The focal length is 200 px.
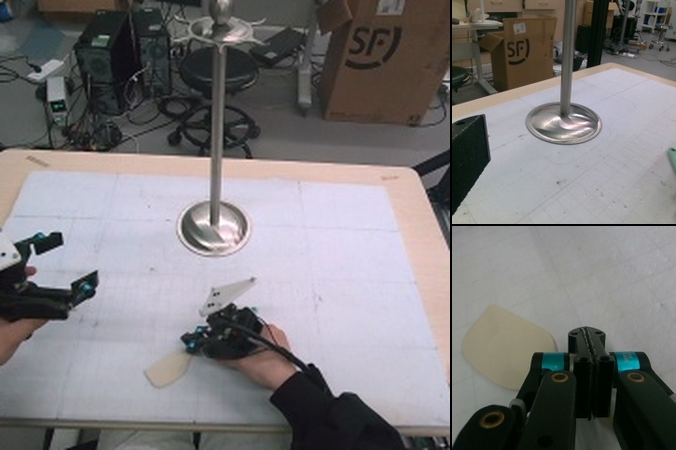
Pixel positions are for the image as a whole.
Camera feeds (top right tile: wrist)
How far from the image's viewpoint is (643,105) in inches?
19.25

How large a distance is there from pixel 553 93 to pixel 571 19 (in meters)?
0.231

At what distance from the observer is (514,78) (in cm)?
179.5

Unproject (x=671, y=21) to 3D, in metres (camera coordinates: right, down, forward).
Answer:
(2.226, -1.862, 4.145)

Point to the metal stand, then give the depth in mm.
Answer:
(563, 122), 396 mm

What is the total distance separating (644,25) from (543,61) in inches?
135.18

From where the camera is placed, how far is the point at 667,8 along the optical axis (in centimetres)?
409.9

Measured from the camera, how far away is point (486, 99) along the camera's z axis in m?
0.474

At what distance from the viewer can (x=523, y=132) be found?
371mm

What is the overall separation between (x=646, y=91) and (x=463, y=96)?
1.664 metres

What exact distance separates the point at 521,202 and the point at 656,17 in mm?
4935

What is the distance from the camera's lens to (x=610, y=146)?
0.347 m

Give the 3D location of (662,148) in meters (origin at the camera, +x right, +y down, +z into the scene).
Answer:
(0.172, 0.064, 0.351)

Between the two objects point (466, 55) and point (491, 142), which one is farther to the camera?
point (466, 55)

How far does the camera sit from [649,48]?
3932mm

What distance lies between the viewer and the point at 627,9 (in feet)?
10.736

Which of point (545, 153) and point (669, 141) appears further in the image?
point (669, 141)

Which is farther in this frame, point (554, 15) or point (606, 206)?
point (554, 15)
